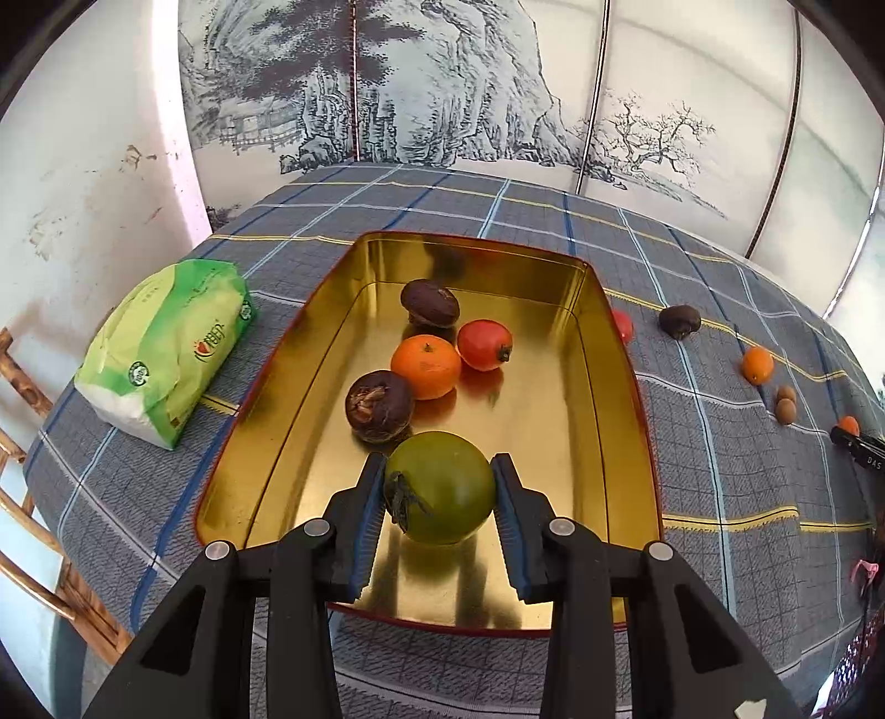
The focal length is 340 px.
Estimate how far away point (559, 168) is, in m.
0.596
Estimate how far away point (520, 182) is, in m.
0.525
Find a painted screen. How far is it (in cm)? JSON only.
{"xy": [443, 82], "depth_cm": 48.6}
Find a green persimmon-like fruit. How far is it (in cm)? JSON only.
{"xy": [443, 490], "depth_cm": 9.0}
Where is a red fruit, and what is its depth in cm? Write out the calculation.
Position in the image: (485, 345)
Endpoints: (484, 319), (484, 371)
Apparent size = 371 − 319 = 52 px
Actual size ≈ 3.1 cm
Distance = focal length × actual size ÷ apparent size = 340 × 3.1 ÷ 52 = 20.3 cm
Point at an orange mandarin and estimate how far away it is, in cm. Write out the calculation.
Position in the image: (426, 366)
Endpoints: (406, 338), (450, 392)
Apparent size = √((450 − 406)² + (392 − 338)²) = 70 px
Actual size ≈ 3.8 cm
Distance = focal length × actual size ÷ apparent size = 340 × 3.8 ÷ 70 = 18.5 cm
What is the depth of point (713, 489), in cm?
15.7
